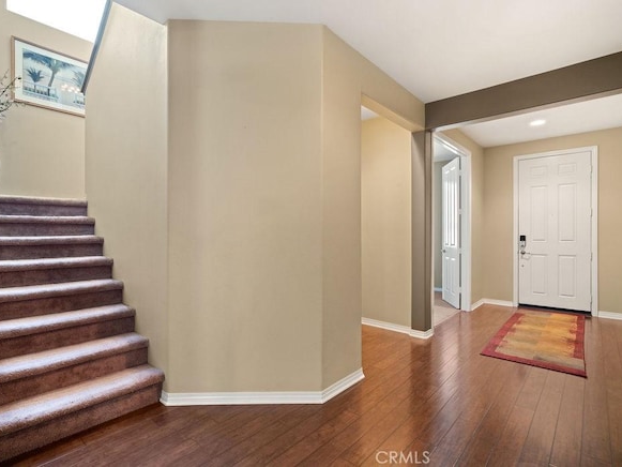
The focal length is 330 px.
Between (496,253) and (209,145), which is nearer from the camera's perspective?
(209,145)

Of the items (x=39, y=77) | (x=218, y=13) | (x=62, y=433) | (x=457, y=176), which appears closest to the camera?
(x=62, y=433)

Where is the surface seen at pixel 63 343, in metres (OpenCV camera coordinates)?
(-1.63, 0.72, 2.17)

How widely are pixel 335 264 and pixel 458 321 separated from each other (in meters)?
2.68

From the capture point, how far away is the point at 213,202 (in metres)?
2.18

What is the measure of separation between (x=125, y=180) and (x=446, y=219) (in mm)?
4416

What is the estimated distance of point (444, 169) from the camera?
534 cm

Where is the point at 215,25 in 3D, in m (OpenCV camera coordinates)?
(-0.63, -1.38, 2.18)

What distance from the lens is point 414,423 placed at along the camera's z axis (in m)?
1.97

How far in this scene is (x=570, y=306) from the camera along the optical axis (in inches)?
184

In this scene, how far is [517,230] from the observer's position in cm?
508

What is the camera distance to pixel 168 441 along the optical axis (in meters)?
1.77

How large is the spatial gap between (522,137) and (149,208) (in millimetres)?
5027

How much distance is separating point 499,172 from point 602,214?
1.41 meters

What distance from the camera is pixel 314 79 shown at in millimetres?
2230

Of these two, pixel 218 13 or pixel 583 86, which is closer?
pixel 218 13

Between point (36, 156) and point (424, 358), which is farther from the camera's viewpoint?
point (36, 156)

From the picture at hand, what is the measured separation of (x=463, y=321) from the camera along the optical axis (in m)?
4.21

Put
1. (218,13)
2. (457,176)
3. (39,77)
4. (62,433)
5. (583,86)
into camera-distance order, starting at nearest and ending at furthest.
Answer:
(62,433) < (218,13) < (583,86) < (39,77) < (457,176)

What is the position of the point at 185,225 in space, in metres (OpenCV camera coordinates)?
(-0.82, -0.05, 2.16)

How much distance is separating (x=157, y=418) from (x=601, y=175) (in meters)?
5.72

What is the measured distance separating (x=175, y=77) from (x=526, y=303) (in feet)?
18.0

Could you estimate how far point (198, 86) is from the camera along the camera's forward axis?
2.18 meters
